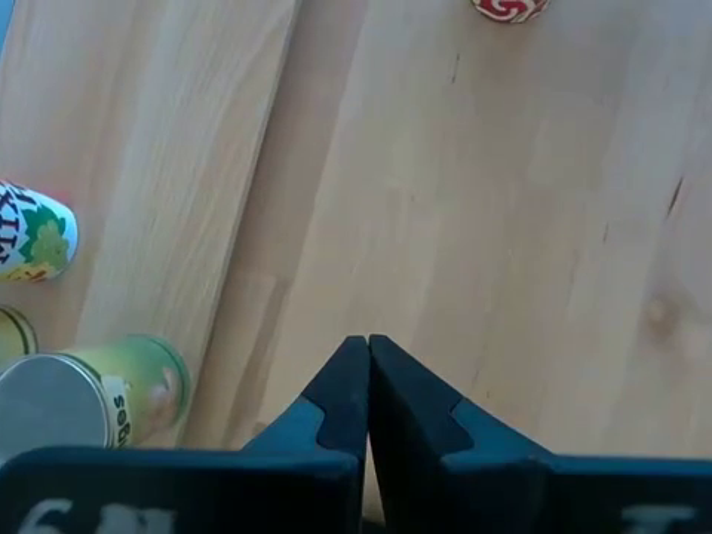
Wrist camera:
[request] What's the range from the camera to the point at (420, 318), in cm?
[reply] 34.6cm.
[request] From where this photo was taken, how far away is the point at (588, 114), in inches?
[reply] 13.7in.
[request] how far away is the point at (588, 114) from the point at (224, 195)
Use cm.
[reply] 25.8cm.
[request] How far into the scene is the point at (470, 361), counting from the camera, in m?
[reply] 0.343m.
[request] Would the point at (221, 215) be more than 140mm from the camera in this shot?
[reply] Yep.
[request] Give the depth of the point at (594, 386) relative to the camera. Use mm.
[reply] 340mm.
